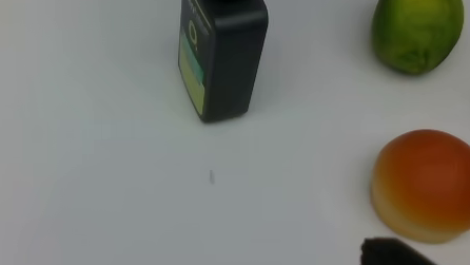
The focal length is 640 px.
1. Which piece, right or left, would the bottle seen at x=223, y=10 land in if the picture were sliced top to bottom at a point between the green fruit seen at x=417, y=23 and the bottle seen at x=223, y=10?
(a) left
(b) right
(a)
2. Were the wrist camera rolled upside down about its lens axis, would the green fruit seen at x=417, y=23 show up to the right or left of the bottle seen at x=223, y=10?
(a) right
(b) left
(b)
